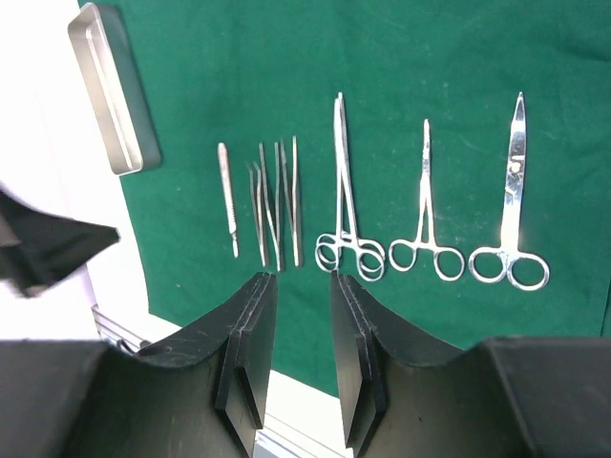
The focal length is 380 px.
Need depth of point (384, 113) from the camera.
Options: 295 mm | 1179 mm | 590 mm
295 mm
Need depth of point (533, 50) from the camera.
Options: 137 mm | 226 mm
226 mm
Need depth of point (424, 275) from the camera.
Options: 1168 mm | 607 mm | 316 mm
316 mm
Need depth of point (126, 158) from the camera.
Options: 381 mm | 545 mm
545 mm
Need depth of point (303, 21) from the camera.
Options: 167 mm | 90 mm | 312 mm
312 mm
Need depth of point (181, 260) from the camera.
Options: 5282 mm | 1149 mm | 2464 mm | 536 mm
536 mm
